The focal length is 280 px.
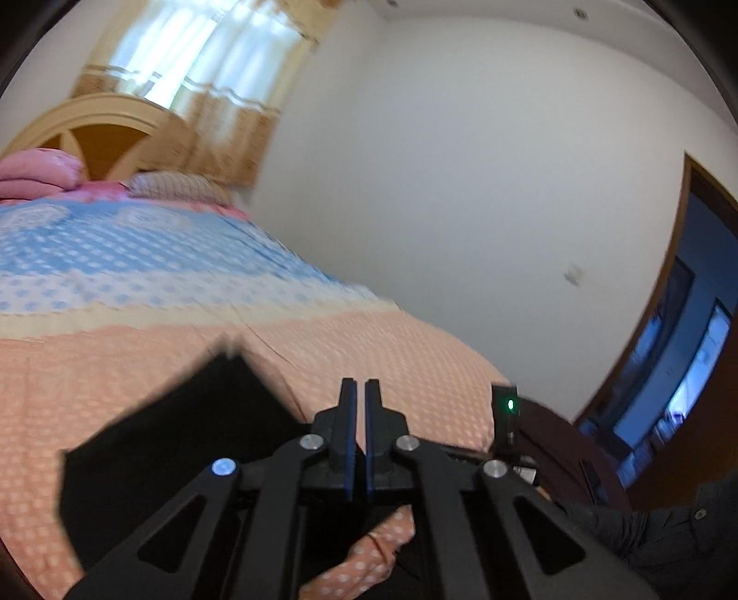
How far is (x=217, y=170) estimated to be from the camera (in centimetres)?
148.4

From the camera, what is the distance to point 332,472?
69 millimetres

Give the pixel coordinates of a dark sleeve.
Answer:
(646, 531)

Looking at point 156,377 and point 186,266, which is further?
point 186,266

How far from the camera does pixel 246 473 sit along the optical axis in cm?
6.6

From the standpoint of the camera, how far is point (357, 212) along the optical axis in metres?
1.712

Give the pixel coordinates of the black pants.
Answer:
[175,439]

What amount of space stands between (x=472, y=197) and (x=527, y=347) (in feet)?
2.675

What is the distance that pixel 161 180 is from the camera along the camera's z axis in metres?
1.088

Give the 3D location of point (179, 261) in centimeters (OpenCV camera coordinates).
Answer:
(-45.4, -13.5, 59.5)

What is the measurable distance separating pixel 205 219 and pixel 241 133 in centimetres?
91.2

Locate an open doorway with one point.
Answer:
(683,369)

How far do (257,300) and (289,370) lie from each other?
245 mm

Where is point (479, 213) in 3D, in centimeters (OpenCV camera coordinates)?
(60.8, -51.6, 128.4)

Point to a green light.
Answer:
[510, 404]

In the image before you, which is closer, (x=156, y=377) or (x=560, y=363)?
(x=156, y=377)

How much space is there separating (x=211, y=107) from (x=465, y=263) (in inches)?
69.01

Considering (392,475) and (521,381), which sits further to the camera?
(521,381)

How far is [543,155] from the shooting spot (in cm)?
103.7

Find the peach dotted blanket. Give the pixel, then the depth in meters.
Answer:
(392, 360), 0.520 meters

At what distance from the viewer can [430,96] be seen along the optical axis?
1.314 m

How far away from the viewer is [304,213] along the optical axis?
1953mm
